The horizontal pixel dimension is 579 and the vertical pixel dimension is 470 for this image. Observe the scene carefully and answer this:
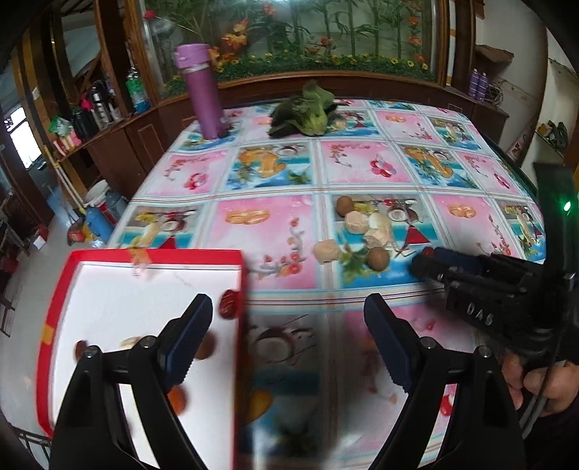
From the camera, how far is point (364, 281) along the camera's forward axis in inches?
7.64

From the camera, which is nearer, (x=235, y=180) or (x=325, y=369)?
(x=325, y=369)

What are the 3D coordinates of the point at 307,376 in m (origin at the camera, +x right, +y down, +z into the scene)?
(0.015, 0.106, 0.146)

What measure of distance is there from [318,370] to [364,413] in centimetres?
5.2

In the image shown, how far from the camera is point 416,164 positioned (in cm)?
30.4

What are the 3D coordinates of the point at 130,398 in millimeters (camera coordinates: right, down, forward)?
(-140, 143, 121)

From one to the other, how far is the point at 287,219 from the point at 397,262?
0.128 meters

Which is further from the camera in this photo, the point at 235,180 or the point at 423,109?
the point at 423,109

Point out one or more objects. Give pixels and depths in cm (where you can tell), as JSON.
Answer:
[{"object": "green leafy vegetable", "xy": [308, 112], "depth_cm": 33.3}, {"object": "red date", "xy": [227, 306], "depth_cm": 17.3}, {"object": "brown round fruit", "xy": [204, 349]}, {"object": "flowered tablecloth", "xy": [355, 162], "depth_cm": 31.2}, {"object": "purple bottle", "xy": [199, 90], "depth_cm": 33.9}, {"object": "red-rimmed white tray", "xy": [159, 255], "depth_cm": 19.9}]

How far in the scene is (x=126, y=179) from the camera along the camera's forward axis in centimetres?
121.8

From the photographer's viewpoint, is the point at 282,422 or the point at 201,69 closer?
the point at 282,422

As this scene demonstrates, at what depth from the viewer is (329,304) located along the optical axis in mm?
184

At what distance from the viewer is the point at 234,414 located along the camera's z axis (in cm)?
11.1

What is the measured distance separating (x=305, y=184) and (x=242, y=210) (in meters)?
0.088

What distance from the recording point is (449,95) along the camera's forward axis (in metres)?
0.882

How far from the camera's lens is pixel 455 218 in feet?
0.746

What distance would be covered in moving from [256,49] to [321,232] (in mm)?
1247

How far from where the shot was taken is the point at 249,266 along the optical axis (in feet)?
0.711
